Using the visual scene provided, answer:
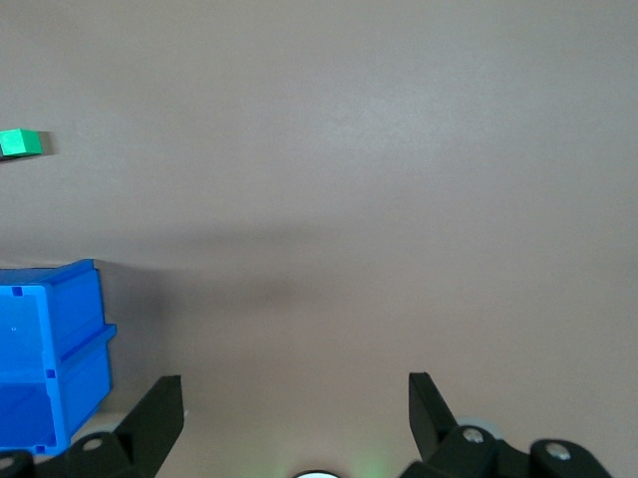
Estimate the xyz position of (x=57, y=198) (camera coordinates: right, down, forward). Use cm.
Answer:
(-43.1, -6.8, 62.4)

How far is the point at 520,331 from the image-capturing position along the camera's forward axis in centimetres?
63.7

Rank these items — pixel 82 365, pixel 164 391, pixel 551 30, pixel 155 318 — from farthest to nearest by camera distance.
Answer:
pixel 155 318 → pixel 82 365 → pixel 551 30 → pixel 164 391

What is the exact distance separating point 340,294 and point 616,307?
451 millimetres

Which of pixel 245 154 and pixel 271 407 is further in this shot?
pixel 271 407

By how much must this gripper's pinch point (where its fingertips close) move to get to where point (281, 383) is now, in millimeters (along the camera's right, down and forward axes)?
(-59, 191, 510)

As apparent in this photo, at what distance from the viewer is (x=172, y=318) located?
0.66 metres

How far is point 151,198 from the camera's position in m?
0.62

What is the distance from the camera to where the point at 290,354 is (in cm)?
66.2

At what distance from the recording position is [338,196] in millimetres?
606

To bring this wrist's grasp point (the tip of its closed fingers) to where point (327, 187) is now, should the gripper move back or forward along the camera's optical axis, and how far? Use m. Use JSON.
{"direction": "forward", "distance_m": 0.440}

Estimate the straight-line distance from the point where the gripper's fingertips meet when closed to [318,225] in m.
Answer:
0.46

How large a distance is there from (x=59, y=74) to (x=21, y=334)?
438mm

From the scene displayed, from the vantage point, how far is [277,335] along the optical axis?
25.81 inches

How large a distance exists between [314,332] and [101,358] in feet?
1.20

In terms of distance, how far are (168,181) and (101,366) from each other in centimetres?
33.4

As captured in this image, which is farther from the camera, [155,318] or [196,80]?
[155,318]

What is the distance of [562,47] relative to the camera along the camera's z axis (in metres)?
0.55

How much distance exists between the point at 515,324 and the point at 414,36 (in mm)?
481

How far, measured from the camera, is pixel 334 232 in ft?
2.02

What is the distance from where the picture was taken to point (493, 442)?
0.10 m

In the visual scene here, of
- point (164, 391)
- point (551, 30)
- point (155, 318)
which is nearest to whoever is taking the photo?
point (164, 391)

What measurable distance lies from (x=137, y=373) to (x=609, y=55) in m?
0.91

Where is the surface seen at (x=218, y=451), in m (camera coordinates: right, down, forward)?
(-0.189, 0.390, 0.706)

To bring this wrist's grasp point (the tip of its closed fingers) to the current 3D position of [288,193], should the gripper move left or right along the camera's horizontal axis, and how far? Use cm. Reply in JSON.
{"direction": "left", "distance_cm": 4.1}

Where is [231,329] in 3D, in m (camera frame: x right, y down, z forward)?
(-0.153, 0.151, 0.657)

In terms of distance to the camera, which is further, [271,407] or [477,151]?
[271,407]
